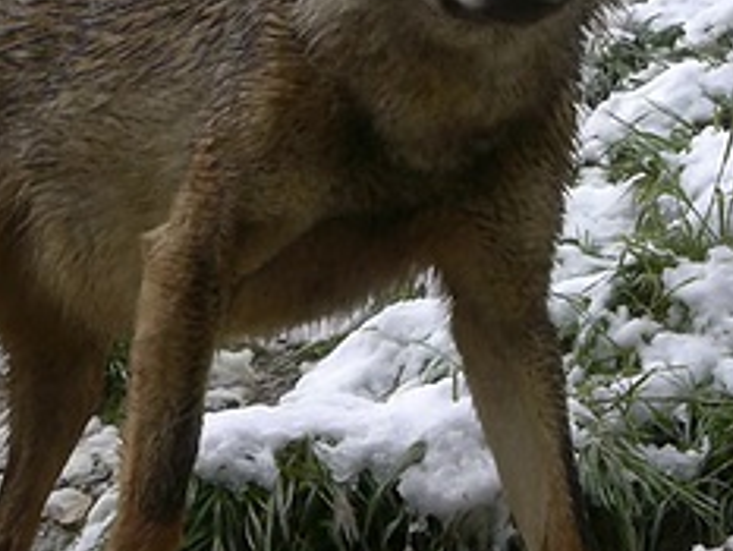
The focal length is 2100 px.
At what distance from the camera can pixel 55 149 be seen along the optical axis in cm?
505

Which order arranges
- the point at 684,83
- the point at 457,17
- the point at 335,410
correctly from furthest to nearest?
the point at 684,83 → the point at 335,410 → the point at 457,17

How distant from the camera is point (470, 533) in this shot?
5.25 metres

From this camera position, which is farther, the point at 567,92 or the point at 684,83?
the point at 684,83

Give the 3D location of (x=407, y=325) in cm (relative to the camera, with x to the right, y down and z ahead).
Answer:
(12, 15, 651)

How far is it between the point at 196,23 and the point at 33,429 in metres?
1.28

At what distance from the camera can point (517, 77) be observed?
4.25 metres

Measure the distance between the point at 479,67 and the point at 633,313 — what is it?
2095mm

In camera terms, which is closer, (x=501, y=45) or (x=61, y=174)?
(x=501, y=45)

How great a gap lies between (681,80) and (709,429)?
280 cm

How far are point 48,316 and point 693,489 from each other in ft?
5.54

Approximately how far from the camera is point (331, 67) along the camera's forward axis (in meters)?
4.28

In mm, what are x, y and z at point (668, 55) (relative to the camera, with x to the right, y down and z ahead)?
(1355, -992, 9548)

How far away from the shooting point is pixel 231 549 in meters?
5.45

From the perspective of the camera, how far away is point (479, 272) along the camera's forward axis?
173 inches

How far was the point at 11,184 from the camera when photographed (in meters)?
5.14

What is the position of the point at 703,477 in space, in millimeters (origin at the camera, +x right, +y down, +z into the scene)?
(842, 505, 5354)

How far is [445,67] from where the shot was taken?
4210mm

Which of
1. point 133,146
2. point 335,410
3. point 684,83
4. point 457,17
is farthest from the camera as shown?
point 684,83

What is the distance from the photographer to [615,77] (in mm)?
9359

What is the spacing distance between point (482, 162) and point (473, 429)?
1.30 meters

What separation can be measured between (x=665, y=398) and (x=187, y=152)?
1636 mm

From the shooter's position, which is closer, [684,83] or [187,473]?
[187,473]
